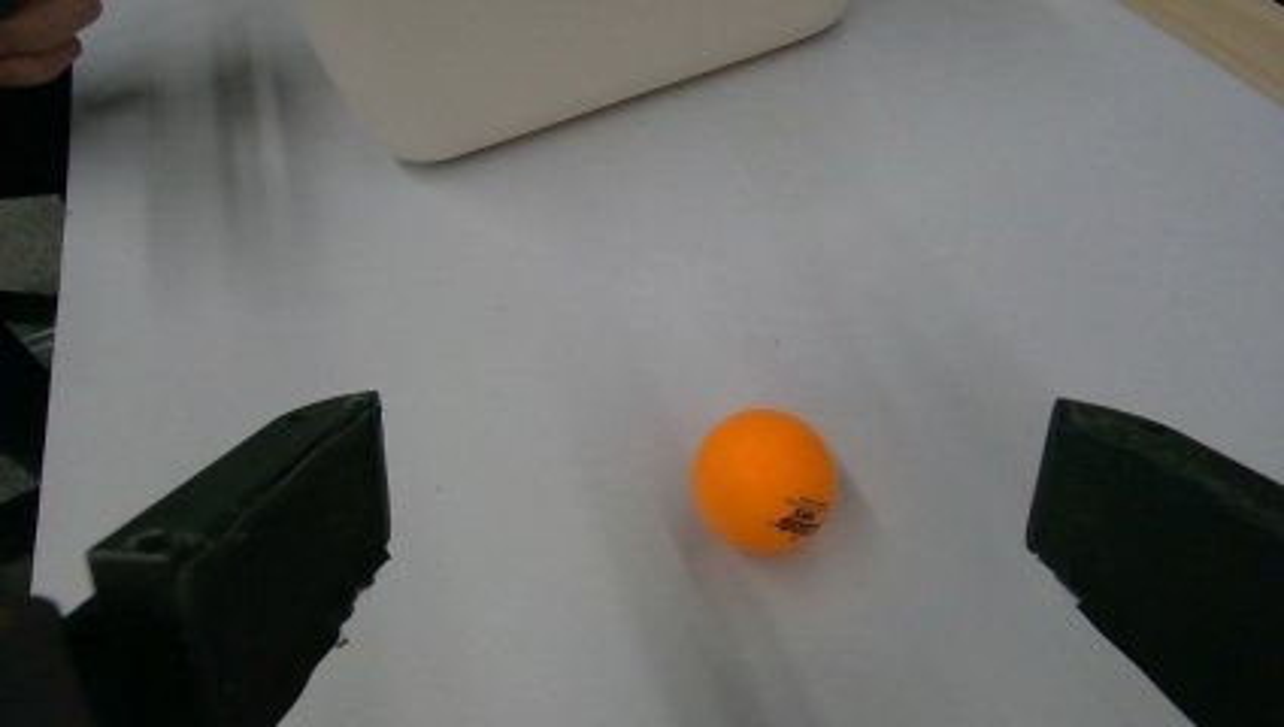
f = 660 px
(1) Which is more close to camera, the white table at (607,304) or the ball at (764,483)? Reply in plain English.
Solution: For the white table at (607,304) versus the ball at (764,483), closer to the camera is the ball.
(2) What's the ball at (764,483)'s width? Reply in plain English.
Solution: The physical width of the ball at (764,483) comes out to 39 mm.
